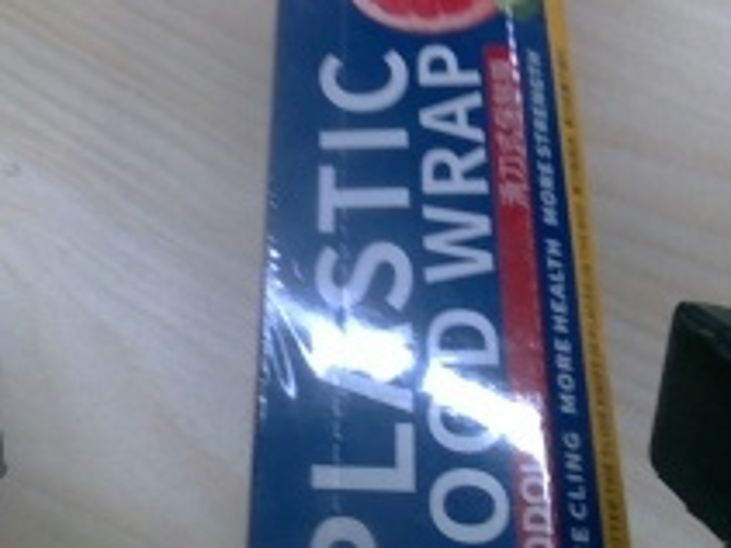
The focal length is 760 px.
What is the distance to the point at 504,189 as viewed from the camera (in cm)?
11.7

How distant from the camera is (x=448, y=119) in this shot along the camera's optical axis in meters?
0.121

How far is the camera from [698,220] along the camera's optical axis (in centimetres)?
18.1

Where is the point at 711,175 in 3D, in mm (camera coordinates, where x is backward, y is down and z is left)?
(-185, -22, -78)

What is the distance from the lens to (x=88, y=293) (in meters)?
0.161

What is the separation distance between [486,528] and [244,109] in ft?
0.390

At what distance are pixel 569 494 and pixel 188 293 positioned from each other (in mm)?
93

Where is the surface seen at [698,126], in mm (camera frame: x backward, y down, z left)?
(-190, -34, -77)

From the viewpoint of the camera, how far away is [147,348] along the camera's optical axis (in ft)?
0.517

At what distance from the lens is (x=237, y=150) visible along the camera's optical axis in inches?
6.97

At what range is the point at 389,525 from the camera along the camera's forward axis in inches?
3.88

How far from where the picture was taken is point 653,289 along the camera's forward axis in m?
0.173

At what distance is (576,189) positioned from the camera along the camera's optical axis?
12.1 cm

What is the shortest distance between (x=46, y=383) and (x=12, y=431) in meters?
0.012

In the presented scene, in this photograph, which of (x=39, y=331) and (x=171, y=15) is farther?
(x=171, y=15)

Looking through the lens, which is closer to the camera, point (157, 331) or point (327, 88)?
point (327, 88)

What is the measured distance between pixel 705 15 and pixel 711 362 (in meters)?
0.141

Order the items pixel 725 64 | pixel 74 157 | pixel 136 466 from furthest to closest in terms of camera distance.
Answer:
pixel 725 64
pixel 74 157
pixel 136 466

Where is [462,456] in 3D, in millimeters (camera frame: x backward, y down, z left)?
(-102, 24, -12)

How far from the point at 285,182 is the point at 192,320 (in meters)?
0.056

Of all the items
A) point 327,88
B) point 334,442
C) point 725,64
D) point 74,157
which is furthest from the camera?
point 725,64

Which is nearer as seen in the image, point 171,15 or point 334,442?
point 334,442
